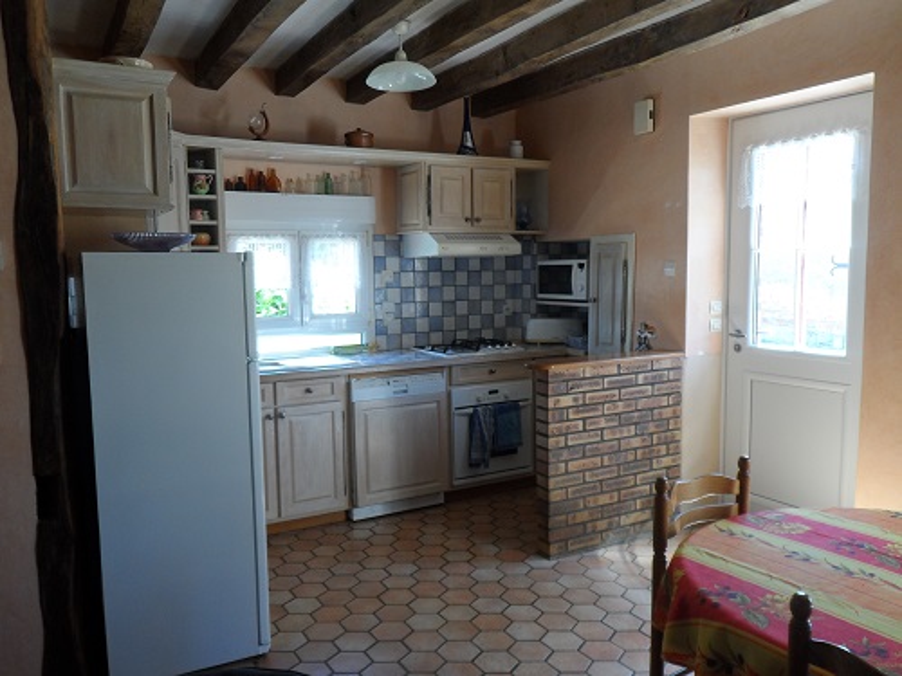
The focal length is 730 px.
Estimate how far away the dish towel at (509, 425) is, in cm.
465.8
